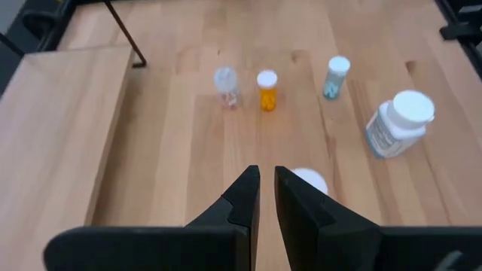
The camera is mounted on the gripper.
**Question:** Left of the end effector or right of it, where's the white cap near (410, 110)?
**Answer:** right

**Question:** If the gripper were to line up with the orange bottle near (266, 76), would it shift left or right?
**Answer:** right

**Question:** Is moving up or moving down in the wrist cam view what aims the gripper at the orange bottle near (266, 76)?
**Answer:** up

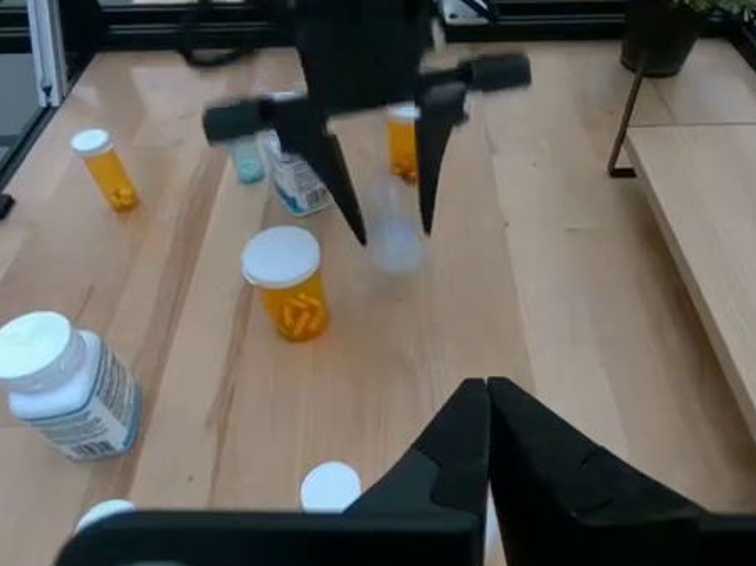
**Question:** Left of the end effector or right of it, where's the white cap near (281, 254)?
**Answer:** left

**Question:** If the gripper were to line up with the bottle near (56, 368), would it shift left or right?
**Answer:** left

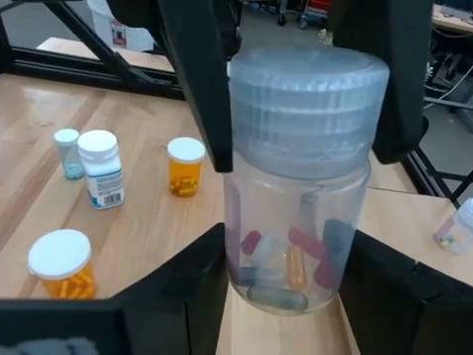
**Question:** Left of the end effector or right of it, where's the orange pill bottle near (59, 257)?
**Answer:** left

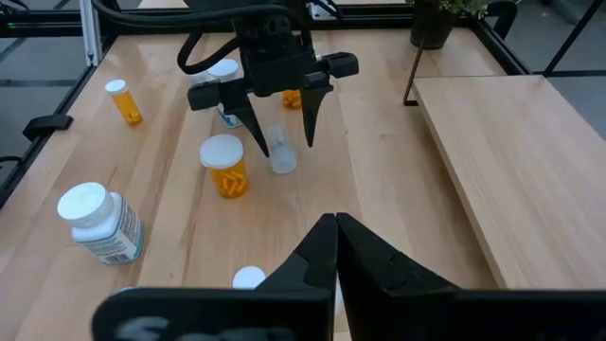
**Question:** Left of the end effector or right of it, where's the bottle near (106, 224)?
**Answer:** left

